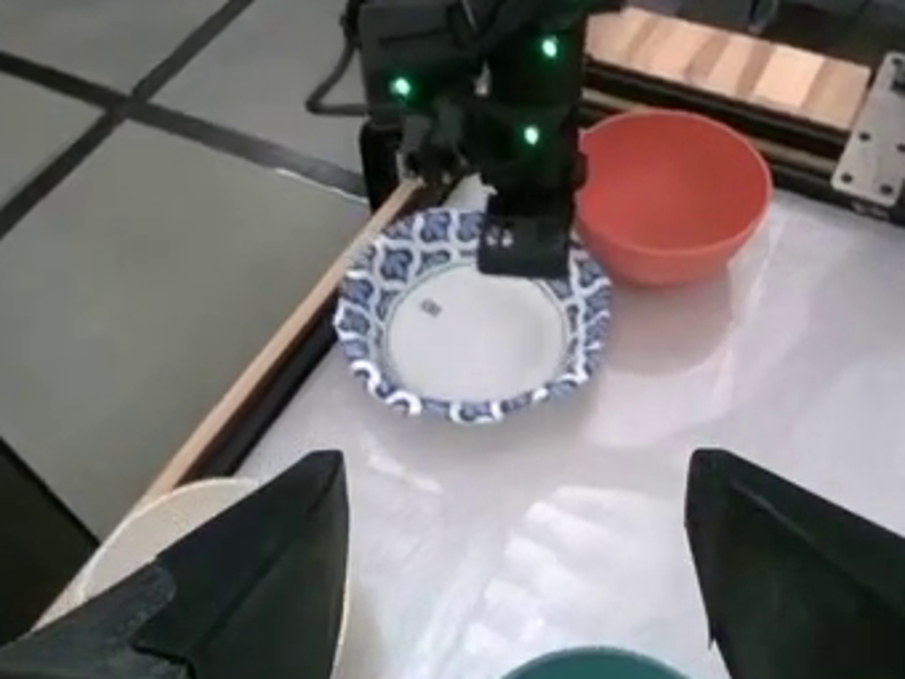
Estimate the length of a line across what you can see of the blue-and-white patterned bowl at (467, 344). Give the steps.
Actual size: about 19.8 cm
Opposite edges: (338, 294), (605, 341)
Size in the image = sqrt((605 - 338)^2 + (341 - 294)^2) = 271 px
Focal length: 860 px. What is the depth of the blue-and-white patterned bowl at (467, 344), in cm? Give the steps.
Depth = focal length * actual size / size in the image = 860 * 19.8 / 271 = 62.8 cm
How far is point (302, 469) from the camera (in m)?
0.100
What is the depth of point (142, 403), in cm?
167.3
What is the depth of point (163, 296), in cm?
184.3
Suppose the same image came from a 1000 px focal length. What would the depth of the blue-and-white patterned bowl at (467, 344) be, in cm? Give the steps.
Depth = focal length * actual size / size in the image = 1000 * 19.8 / 271 = 73.1 cm
